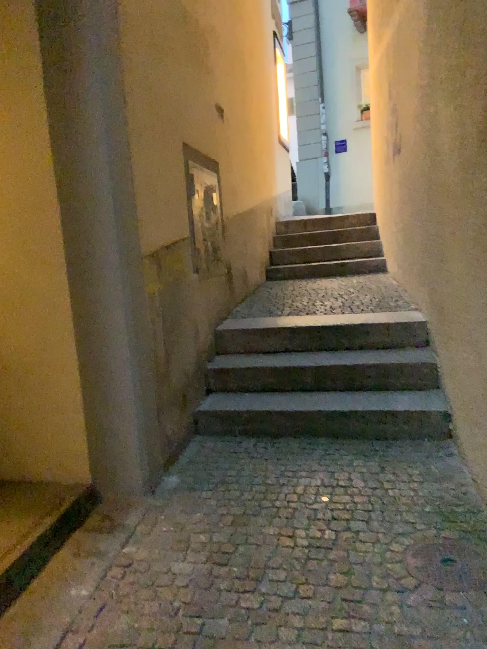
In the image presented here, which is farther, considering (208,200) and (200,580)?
(208,200)

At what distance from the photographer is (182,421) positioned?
292 cm

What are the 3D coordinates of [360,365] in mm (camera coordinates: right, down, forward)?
(718, 291, 3283)

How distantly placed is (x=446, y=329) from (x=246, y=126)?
9.49 feet

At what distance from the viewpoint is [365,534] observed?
202 centimetres

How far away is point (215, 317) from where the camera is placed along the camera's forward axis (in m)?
3.76

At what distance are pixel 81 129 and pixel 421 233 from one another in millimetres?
2298

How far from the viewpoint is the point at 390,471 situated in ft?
8.30

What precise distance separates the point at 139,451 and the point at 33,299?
822 mm

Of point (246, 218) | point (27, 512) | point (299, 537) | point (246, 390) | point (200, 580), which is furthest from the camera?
point (246, 218)

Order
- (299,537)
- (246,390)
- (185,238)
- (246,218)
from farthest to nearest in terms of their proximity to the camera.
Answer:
1. (246,218)
2. (246,390)
3. (185,238)
4. (299,537)

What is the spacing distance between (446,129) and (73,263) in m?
1.76

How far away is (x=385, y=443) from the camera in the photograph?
2.84m

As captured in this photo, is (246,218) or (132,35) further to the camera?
(246,218)

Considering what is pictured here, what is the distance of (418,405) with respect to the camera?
2.92 metres

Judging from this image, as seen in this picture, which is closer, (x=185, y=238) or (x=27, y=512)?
(x=27, y=512)

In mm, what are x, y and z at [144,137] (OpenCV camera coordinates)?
(-449, -829, 2471)

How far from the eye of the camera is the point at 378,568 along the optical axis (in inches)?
71.5

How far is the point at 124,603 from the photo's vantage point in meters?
1.71

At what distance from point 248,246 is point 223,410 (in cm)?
213

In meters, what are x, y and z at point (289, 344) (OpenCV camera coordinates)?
(0.31, 0.18, 3.60)

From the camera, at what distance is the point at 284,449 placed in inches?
113

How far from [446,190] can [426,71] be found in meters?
0.88
